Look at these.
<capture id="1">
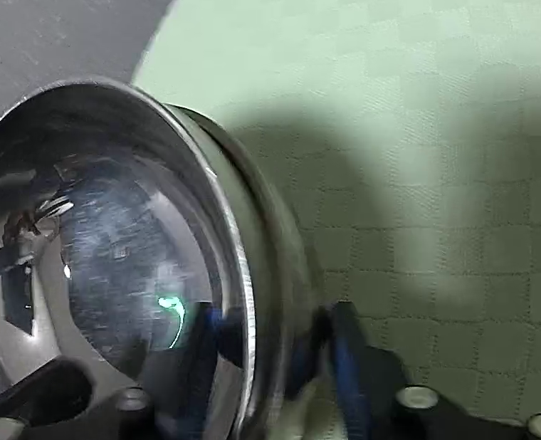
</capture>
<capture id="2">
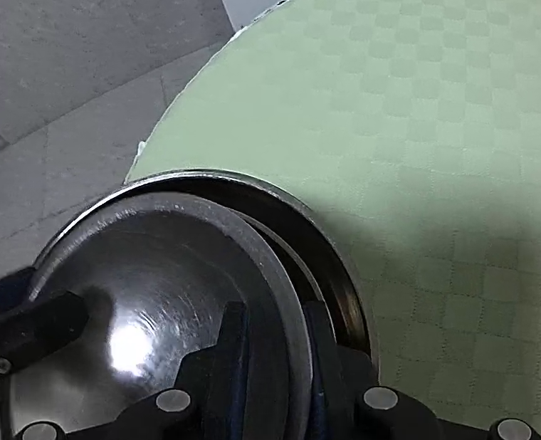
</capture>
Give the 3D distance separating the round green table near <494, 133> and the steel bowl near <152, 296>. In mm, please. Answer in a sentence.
Measured in 3D, the distance from the round green table near <494, 133> to the steel bowl near <152, 296> is 187 mm.
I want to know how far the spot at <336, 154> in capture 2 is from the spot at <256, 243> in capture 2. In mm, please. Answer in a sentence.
Measured in 3D, the distance from the spot at <336, 154> in capture 2 to the spot at <256, 243> in capture 2 is 124 mm.
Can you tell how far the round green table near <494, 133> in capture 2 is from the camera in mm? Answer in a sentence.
The round green table near <494, 133> in capture 2 lies at roughly 210 mm from the camera.
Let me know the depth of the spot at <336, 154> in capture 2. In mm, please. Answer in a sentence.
The spot at <336, 154> in capture 2 has a depth from the camera of 228 mm.
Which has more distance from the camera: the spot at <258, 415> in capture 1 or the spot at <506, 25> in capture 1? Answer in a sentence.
Out of the spot at <506, 25> in capture 1 and the spot at <258, 415> in capture 1, the one further from the camera is the spot at <506, 25> in capture 1.
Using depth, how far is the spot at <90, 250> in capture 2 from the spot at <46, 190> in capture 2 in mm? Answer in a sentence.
Measured point to point, the spot at <90, 250> in capture 2 and the spot at <46, 190> in capture 2 are 1683 mm apart.
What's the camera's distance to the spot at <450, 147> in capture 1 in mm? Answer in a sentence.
The camera's distance to the spot at <450, 147> in capture 1 comes out to 147 mm.
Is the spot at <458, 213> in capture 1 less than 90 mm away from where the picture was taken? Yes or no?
no
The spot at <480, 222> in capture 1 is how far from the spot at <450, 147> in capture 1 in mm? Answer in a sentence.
The actual distance between the spot at <450, 147> in capture 1 and the spot at <480, 222> in capture 1 is close to 31 mm.
